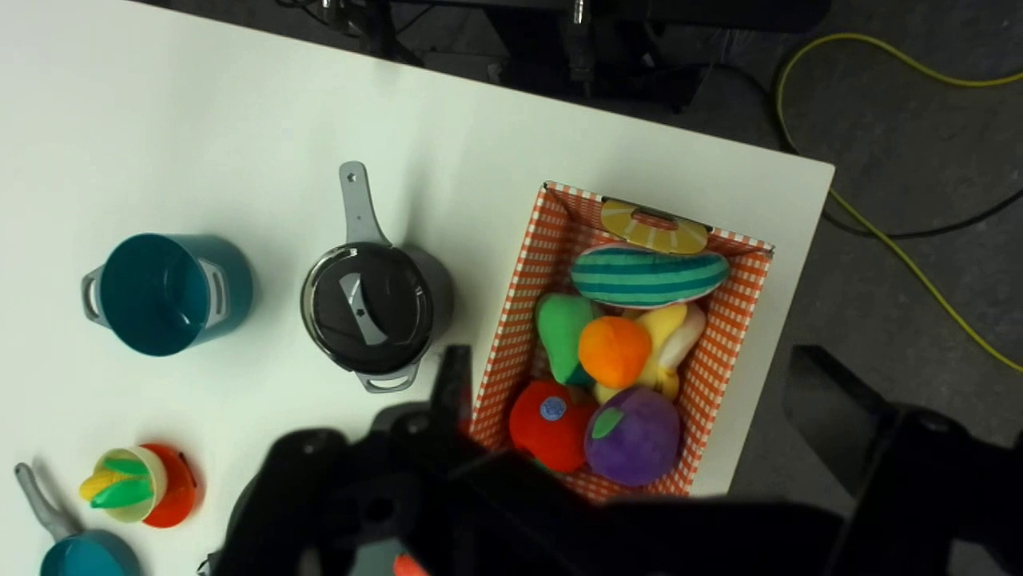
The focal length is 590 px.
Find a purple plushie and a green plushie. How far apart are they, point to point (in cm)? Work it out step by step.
Purple plushie: pixel (634, 429), depth ≈ 43.9 cm
Green plushie: pixel (566, 313), depth ≈ 49.2 cm
Offset across the image ≈ 9.7 cm
Depth offset = 49.2 − 43.9 = 5.3 cm
Straight-line distance = √(offset across the image² + depth offset²) = √(9.7² + 5.3²) = 11.1 cm
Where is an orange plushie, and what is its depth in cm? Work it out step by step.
Location: (616, 345)
Edge pixels: (581, 335), (643, 366)
Size in pixels = √((643 − 581)² + (366 − 335)²) = 69 px
True size ≈ 5.3 cm
Distance from the camera = focal length × true size ÷ size in pixels = 590 × 5.3 ÷ 69 = 45.3 cm
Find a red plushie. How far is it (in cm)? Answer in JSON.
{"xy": [548, 418], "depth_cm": 49.5}
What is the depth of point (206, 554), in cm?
66.4
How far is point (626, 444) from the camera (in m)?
0.440
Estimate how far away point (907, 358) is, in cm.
125.2
